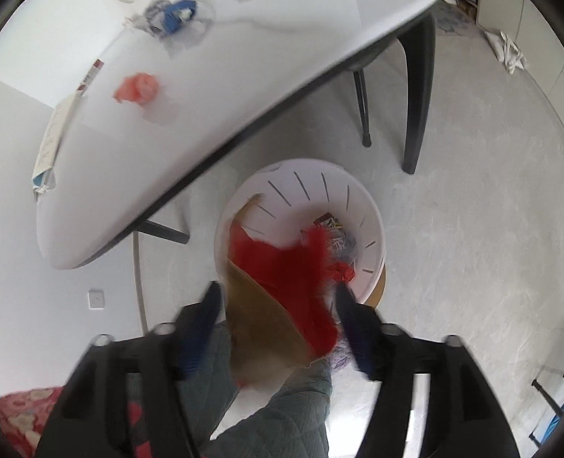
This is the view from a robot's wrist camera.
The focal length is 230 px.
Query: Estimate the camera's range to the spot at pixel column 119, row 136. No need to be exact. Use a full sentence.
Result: Judging by eye, the spot at pixel column 119, row 136 is 146 mm from the camera.
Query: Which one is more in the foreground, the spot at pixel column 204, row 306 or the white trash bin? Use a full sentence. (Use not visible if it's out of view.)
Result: Of the spot at pixel column 204, row 306 and the white trash bin, the camera is closer to the spot at pixel column 204, row 306.
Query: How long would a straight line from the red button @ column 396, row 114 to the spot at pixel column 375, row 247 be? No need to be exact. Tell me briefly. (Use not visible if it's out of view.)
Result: not visible
